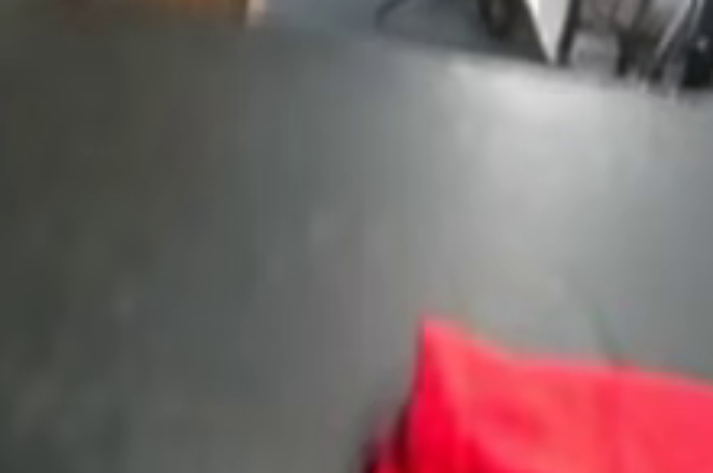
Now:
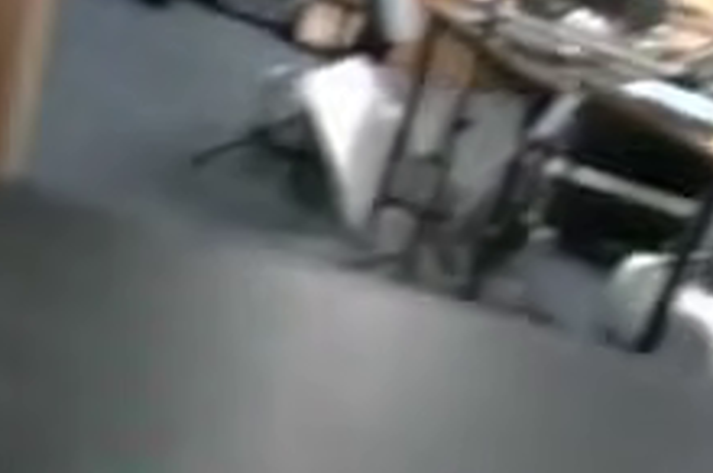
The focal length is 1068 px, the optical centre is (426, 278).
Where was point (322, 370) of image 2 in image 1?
[671, 189]
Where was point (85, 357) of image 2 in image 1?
[448, 195]
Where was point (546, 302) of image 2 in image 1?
out of view
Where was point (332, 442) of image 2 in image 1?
[708, 260]
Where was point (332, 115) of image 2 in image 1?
out of view
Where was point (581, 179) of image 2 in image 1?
out of view
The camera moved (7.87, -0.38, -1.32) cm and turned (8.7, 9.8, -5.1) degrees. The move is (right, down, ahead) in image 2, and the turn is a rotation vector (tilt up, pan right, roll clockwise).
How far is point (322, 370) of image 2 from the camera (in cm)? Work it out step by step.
In image 1: (671, 189)
Lens distortion: small
Without the rotation = (671, 189) rotated by (-8.7, -9.8, 5.1) degrees = (484, 365)
Disparity in x = 484 - 322 = 162 px
Pixels from centre = 484 - 426 = 58 px
Depth = (focal length * move right - pixels from centre * move ahead) / disparity = (1068 * 7.87 - 58 * (-1.32)) / 162 = (8405.16 - (-76.56)) / 162 = 8481.72 / 162 = 52.4 cm
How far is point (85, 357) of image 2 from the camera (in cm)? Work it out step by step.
In image 1: (448, 195)
Lens distortion: small
Without the rotation = (448, 195) rotated by (-8.7, -9.8, 5.1) degrees = (264, 352)
Disparity in x = 264 - 85 = 179 px
Pixels from centre = 264 - 426 = -162 px
Depth = (focal length * move right - pixels from centre * move ahead) / disparity = (1068 * 7.87 - (-162) * (-1.32)) / 179 = (8405.16 - 213.84) / 179 = 8191.32 / 179 = 45.8 cm
